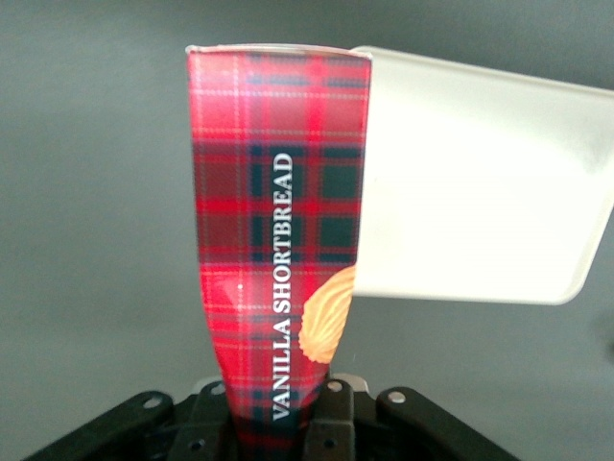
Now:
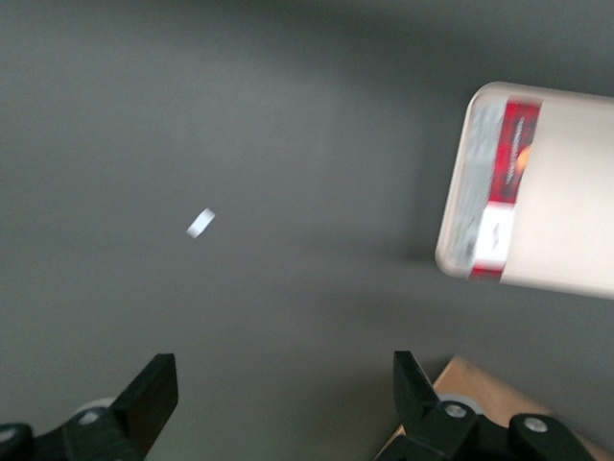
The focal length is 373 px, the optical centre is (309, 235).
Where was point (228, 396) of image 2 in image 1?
out of view
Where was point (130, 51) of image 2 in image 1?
out of view
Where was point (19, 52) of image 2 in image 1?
out of view
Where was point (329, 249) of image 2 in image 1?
[163, 273]
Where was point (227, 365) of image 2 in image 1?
[44, 431]
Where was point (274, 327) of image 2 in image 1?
[103, 376]
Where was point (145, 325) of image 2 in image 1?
out of view
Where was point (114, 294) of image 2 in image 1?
out of view
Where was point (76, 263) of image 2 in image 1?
out of view
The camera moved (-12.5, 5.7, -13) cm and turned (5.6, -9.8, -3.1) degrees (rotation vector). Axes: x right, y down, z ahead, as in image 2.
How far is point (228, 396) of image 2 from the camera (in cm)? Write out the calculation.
Same point in image 1: out of view, so can't triangulate
Depth by eye ~ 62.4 cm
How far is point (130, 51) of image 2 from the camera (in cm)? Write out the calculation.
Same point in image 1: out of view, so can't triangulate
Depth by eye ~ 51.3 cm
